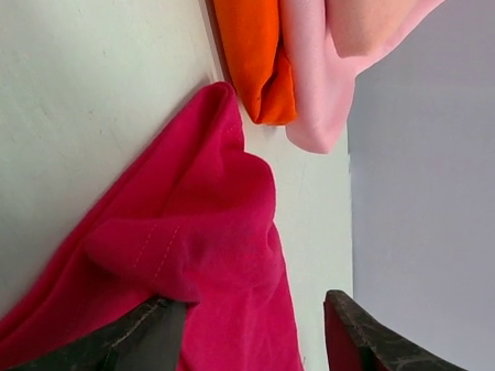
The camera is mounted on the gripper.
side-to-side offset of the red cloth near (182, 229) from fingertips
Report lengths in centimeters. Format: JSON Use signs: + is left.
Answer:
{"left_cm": 2.5}
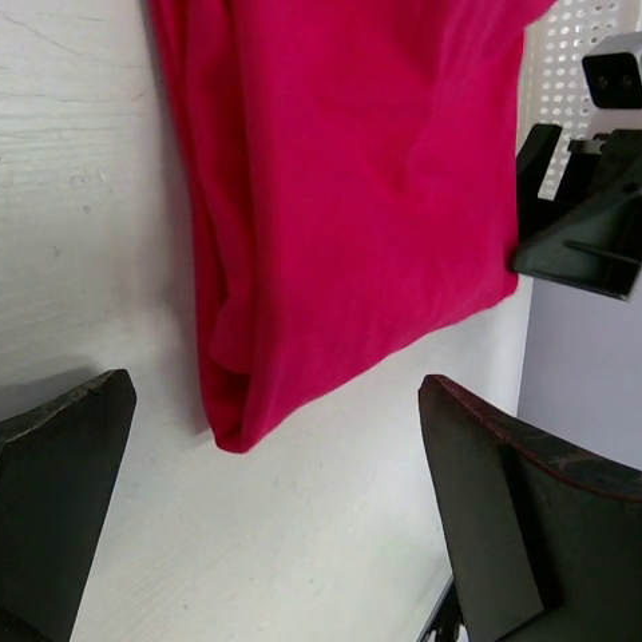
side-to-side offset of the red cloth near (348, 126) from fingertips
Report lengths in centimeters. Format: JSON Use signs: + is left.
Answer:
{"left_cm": -2.4}
